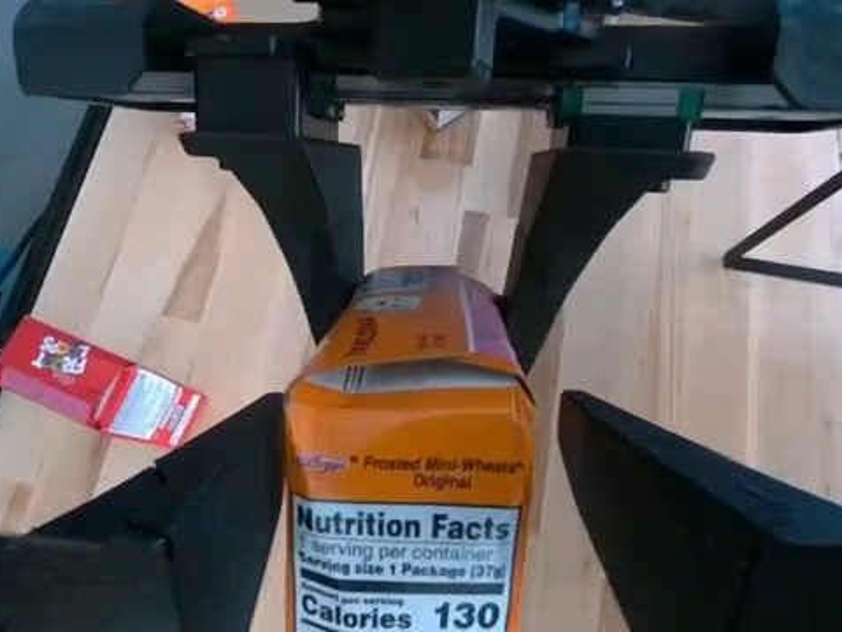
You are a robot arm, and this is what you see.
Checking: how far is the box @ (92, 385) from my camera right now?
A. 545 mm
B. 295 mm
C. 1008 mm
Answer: B.
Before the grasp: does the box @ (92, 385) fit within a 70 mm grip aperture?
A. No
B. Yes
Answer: B.
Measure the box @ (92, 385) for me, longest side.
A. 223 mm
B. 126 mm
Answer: B.
